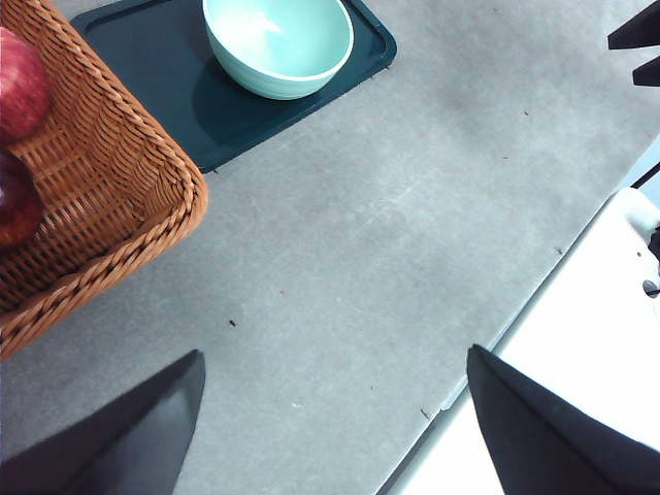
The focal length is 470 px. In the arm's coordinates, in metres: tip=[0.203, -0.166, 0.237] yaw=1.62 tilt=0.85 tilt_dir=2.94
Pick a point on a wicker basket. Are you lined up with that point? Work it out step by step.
Wicker basket: at (122, 193)
Where the gripper would land if lowered straight down: (253, 432)
Gap right in the image ≈ -0.106 m
Gap up in the image ≈ 0.154 m
Image right, in the arm's axes = (cos(yaw), sin(yaw)) = (cos(1.62), sin(1.62)) = (-0.049, 0.999)
Image up, in the arm's axes = (-sin(yaw), cos(yaw)) = (-0.999, -0.049)
Move = gap right × image right + gap up × image up = -0.106 × (-0.049, 0.999) + 0.154 × (-0.999, -0.049) = (-0.149, -0.113) m
New position = tip + move = (0.203, -0.166) + (-0.149, -0.113) = (0.054, -0.279) m
Length of the move = √((-0.149)² + (-0.113)²) = 0.187 m
Lined up (within 0.02 m)? 0.187 ≥ 0.02, so no
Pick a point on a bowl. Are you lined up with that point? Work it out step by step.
Bowl: at (281, 48)
Where the gripper would land if lowered straight down: (253, 432)
Gap right in the image ≈ -0.001 m
Gap up in the image ≈ 0.329 m
Image right, in the arm's axes = (cos(yaw), sin(yaw)) = (cos(1.62), sin(1.62)) = (-0.049, 0.999)
Image up, in the arm's axes = (-sin(yaw), cos(yaw)) = (-0.999, -0.049)
Move = gap right × image right + gap up × image up = -0.001 × (-0.049, 0.999) + 0.329 × (-0.999, -0.049) = (-0.329, -0.017) m
New position = tip + move = (0.203, -0.166) + (-0.329, -0.017) = (-0.126, -0.183) m
Length of the move = √((-0.329)² + (-0.017)²) = 0.329 m
Lined up (within 0.02 m)? 0.329 ≥ 0.02, so no
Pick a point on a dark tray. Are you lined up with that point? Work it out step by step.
Dark tray: at (152, 41)
Where the gripper would land if lowered straight down: (253, 432)
Gap right in the image ≈ -0.107 m
Gap up in the image ≈ 0.300 m
Image right, in the arm's axes = (cos(yaw), sin(yaw)) = (cos(1.62), sin(1.62)) = (-0.049, 0.999)
Image up, in the arm's axes = (-sin(yaw), cos(yaw)) = (-0.999, -0.049)
Move = gap right × image right + gap up × image up = -0.107 × (-0.049, 0.999) + 0.300 × (-0.999, -0.049) = (-0.294, -0.122) m
New position = tip + move = (0.203, -0.166) + (-0.294, -0.122) = (-0.091, -0.288) m
Length of the move = √((-0.294)² + (-0.122)²) = 0.318 m
Lined up (within 0.02 m)? 0.318 ≥ 0.02, so no
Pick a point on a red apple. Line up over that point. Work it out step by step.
Red apple: at (24, 79)
Where the gripper would land if lowered straight down: (253, 432)
Gap right in the image ≈ -0.157 m
Gap up in the image ≈ 0.185 m
Image right, in the arm's axes = (cos(yaw), sin(yaw)) = (cos(1.62), sin(1.62)) = (-0.049, 0.999)
Image up, in the arm's axes = (-sin(yaw), cos(yaw)) = (-0.999, -0.049)
Move = gap right × image right + gap up × image up = -0.157 × (-0.049, 0.999) + 0.185 × (-0.999, -0.049) = (-0.177, -0.166) m
New position = tip + move = (0.203, -0.166) + (-0.177, -0.166) = (0.026, -0.332) m
Length of the move = √((-0.177)² + (-0.166)²) = 0.243 m
Lined up already (within 0.02 m)? 0.243 ≥ 0.02, so no
